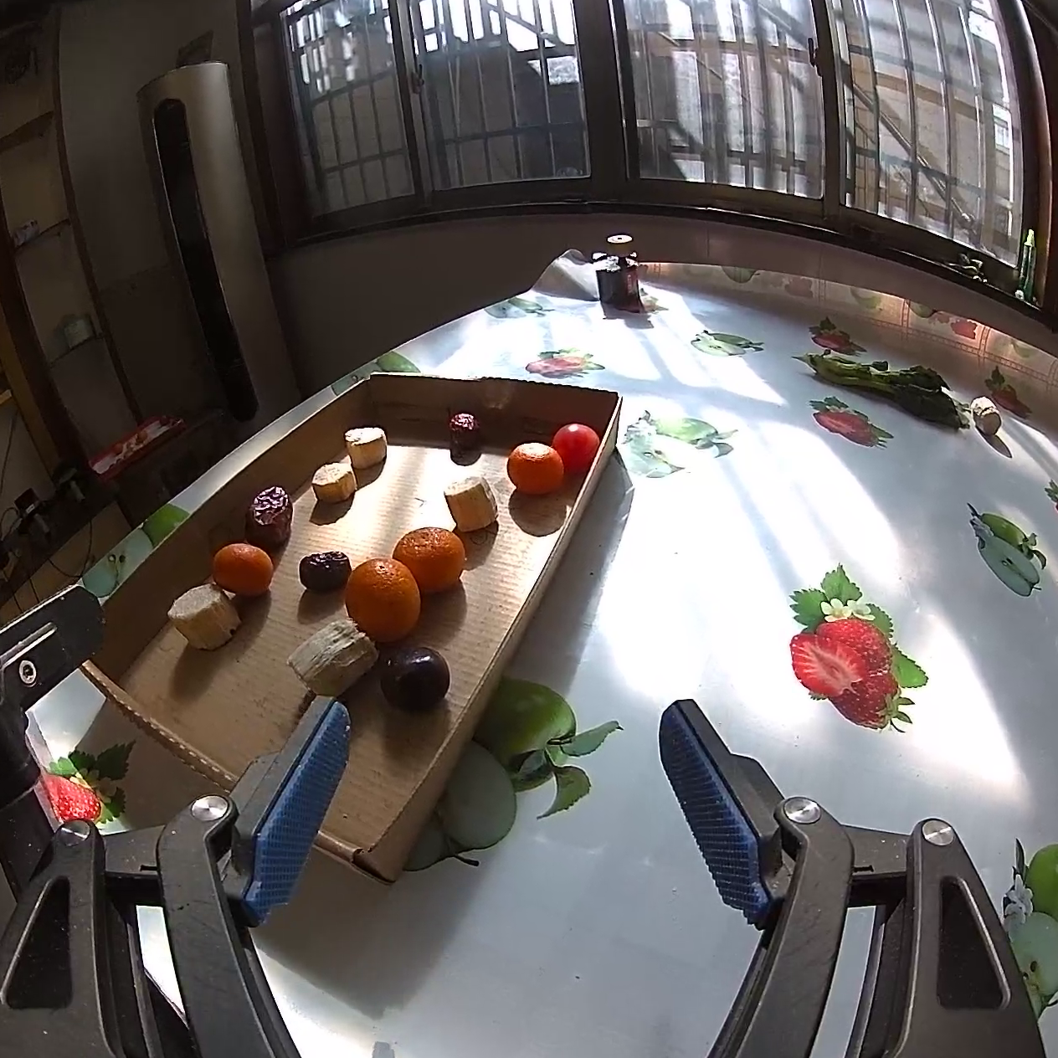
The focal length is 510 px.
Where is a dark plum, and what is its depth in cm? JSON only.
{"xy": [415, 680], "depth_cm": 18.8}
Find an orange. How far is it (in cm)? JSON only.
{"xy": [382, 598], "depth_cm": 20.6}
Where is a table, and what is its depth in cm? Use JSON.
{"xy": [720, 576], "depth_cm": 23.9}
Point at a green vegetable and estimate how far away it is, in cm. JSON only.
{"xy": [887, 382], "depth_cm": 37.2}
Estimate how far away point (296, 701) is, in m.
0.20
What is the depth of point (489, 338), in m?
0.53
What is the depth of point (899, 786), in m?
0.14
